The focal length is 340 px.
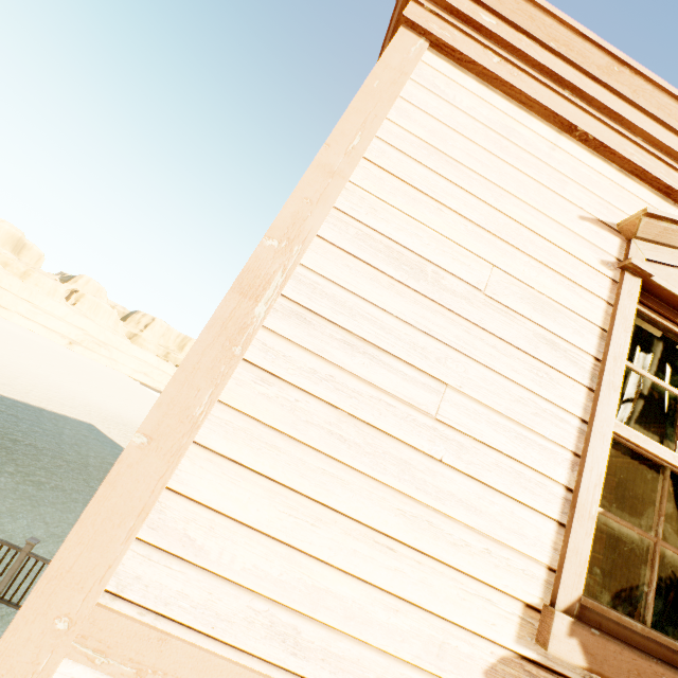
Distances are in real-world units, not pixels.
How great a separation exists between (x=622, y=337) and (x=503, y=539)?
45.9 inches

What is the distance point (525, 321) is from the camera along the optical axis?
64.1 inches

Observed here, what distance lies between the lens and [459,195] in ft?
5.66

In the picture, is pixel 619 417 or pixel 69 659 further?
pixel 619 417

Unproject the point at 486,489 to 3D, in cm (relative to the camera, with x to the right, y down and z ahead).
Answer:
(60, 62, 139)

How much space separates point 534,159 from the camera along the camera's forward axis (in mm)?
1907

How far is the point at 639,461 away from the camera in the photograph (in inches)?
156

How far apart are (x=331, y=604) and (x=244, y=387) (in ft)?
2.66

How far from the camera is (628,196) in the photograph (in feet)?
6.58

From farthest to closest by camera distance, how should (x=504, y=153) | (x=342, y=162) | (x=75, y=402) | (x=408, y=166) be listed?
(x=75, y=402) → (x=504, y=153) → (x=408, y=166) → (x=342, y=162)

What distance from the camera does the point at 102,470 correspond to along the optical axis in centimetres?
1375

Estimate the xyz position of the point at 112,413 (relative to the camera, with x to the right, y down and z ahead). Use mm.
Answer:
(-18129, 5986, 27172)

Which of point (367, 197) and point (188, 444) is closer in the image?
point (188, 444)

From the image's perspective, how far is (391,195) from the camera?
1.63 m

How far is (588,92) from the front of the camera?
197 cm

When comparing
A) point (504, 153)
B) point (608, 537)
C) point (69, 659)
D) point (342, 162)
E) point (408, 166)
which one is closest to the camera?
point (69, 659)

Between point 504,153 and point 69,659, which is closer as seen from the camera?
point 69,659

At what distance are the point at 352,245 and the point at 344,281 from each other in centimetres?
18

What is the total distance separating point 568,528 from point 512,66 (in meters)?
2.43

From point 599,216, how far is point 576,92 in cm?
76

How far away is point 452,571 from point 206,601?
2.89ft

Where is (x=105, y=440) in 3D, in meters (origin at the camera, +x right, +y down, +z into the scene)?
(-12.72, 5.51, 18.45)

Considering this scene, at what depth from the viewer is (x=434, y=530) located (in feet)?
4.27
